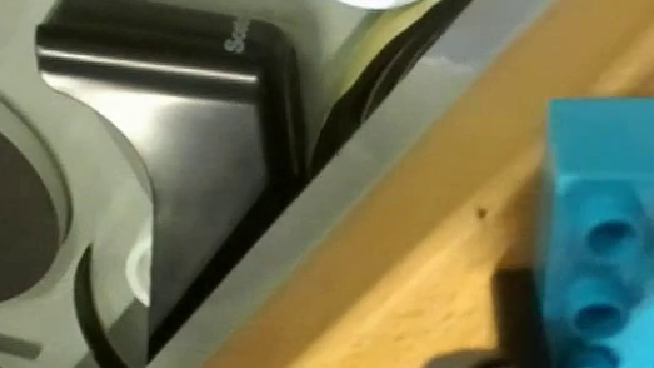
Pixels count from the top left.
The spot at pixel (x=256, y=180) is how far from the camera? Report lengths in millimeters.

340 millimeters

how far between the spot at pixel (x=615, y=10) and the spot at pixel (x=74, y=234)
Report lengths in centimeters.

31.2 centimeters

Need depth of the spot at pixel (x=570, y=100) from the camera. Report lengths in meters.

0.152 meters

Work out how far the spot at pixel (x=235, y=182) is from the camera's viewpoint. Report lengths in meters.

0.340 meters

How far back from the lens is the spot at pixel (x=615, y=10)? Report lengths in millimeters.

165 millimeters

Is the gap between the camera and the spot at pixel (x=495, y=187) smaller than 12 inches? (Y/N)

Y

